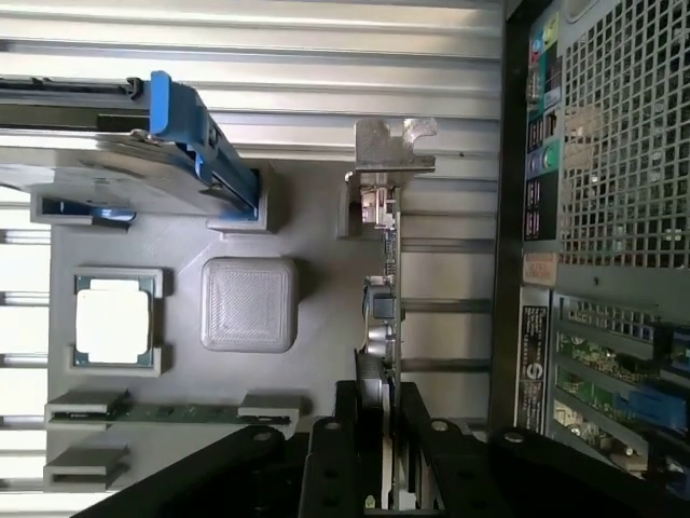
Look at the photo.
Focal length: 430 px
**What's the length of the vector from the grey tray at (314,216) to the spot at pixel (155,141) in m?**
about 0.15 metres

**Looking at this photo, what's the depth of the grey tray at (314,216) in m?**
about 0.27 metres

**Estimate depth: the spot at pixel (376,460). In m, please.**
about 0.13 metres

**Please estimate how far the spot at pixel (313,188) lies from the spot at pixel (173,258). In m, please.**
about 0.10 metres

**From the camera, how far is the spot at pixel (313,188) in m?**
about 0.27 metres

